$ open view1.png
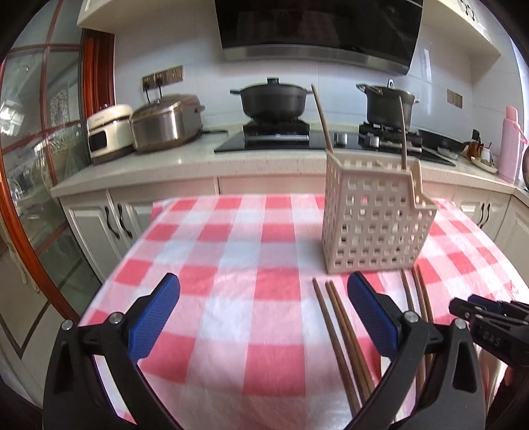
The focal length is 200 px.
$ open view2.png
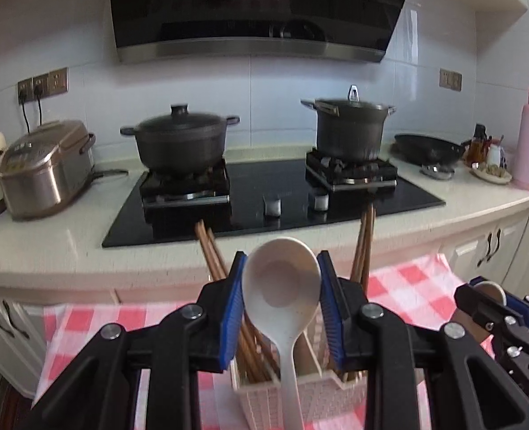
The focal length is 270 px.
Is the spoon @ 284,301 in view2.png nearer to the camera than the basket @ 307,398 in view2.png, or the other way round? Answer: The spoon.
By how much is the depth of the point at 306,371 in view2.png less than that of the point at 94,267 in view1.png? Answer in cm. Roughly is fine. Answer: 49 centimeters.
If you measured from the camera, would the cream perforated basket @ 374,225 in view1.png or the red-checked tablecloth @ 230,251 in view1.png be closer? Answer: The cream perforated basket.
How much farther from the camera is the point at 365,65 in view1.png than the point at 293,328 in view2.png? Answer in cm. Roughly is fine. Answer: 57 centimeters.
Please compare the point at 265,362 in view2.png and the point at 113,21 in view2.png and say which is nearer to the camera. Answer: The point at 265,362 in view2.png.
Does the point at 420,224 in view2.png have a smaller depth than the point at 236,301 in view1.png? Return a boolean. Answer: False
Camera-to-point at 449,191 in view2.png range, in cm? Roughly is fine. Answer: 67 centimeters.
